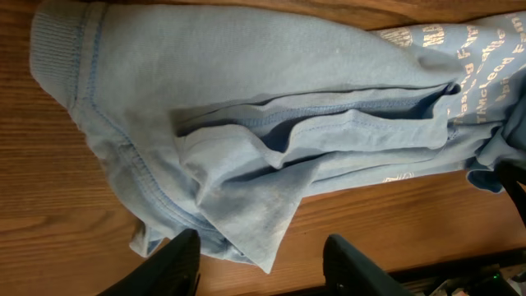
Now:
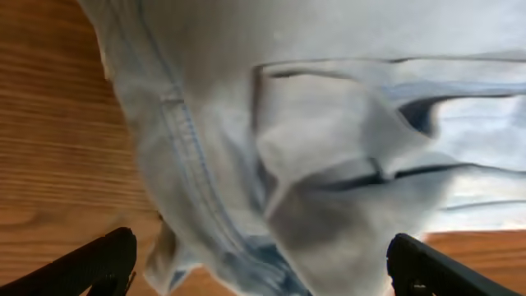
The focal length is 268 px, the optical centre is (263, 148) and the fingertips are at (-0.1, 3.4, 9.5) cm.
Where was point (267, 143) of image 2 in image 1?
[187, 165]
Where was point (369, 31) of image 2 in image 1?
[244, 85]
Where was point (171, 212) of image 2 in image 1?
[138, 210]
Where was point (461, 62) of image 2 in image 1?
[308, 95]
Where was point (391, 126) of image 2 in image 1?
[259, 146]
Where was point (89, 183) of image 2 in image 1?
[80, 193]
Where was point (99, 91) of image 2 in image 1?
[76, 137]
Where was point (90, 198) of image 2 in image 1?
[83, 202]
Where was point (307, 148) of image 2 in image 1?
[216, 162]
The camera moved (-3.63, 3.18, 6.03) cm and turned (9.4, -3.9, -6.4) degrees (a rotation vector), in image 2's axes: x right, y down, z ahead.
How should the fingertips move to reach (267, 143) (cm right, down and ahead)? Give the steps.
Same point in image 1: (187, 165)
Lens distortion: small
With the camera's turn undone = (187, 165) rotated by (-9.4, 3.9, 6.4) degrees = (201, 202)
Shift in x = 201 − 267 = -66 px
Pixels from centre = 201 − 263 = -62 px
Depth = (focal length × move right − pixels from centre × move ahead) ÷ shift = (268 × (-3.63) − (-62) × 6.03) ÷ (-66) = (-972.84 − (-373.86)) ÷ (-66) = -598.98 ÷ (-66) = 9.1 cm
Right of the camera = (x − centre x) × depth ÷ focal length = (267 − 263) × 9.1 ÷ 268 = 0.1 cm
Down from the camera = (y − centre y) × depth ÷ focal length = (143 − 148) × 9.1 ÷ 268 = -0.2 cm
Offset = (right, down, depth) − fingertips = (0.1, -0.2, 9.1) − (-0.1, 3.4, 9.5) = (0.2, -3.6, -0.4) cm
Between the fingers? no
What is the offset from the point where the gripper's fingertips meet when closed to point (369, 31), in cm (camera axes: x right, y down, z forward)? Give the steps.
Same point in image 1: (244, 85)
Lens distortion: small
With the camera's turn undone = (244, 85) rotated by (-9.4, 3.9, 6.4) degrees = (267, 129)
Shift in x = 267 − 369 = -102 px
Pixels from centre = 267 − 263 = 4 px
Depth = (focal length × move right − pixels from centre × move ahead) ÷ shift = (268 × (-3.63) − 4 × 6.03) ÷ (-102) = (-972.84 − 24.12) ÷ (-102) = -996.96 ÷ (-102) = 9.8 cm
Right of the camera = (x − centre x) × depth ÷ focal length = (369 − 263) × 9.8 ÷ 268 = 3.9 cm
Down from the camera = (y − centre y) × depth ÷ focal length = (31 − 148) × 9.8 ÷ 268 = -4.3 cm
Offset = (right, down, depth) − fingertips = (3.9, -4.3, 9.8) − (-0.1, 3.4, 9.5) = (4.0, -7.7, 0.3) cm
Between the fingers? no
